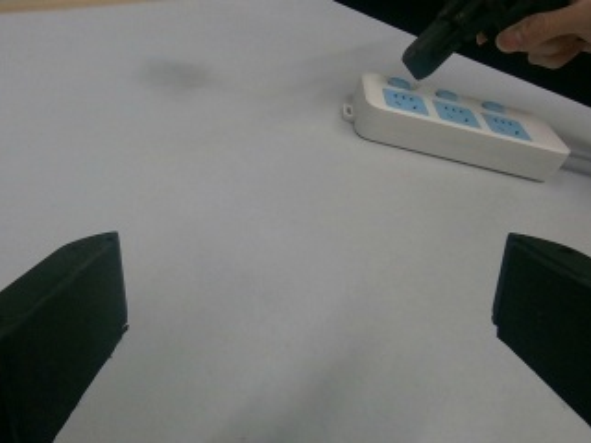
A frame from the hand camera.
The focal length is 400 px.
I need to know if the spot at pixel (506,301) is closer than 5 cm to the camera.
A. Yes
B. No
-> B
Which of these is closer to the viewer: the spot at pixel (578,137) or the spot at pixel (189,318)?
A. the spot at pixel (189,318)
B. the spot at pixel (578,137)
-> A
Estimate the camera's range to the spot at pixel (290,122).
A. 31.3 cm
B. 45.3 cm
-> A
Which one is farther, camera-wise: the spot at pixel (37,52) or the spot at pixel (455,338)?
A. the spot at pixel (37,52)
B. the spot at pixel (455,338)
-> A
From where this photo was taken, how far away is the spot at pixel (580,296)?
A. 7.7 cm
B. 11.8 cm
-> A
What is the direct line distance between the spot at pixel (37,52) and the spot at pixel (455,338)?
A. 35.1 cm
B. 70.5 cm
-> A
The spot at pixel (290,122) to the spot at pixel (580,296), how far?
A. 25.9 cm
B. 85.3 cm
C. 47.0 cm
-> A
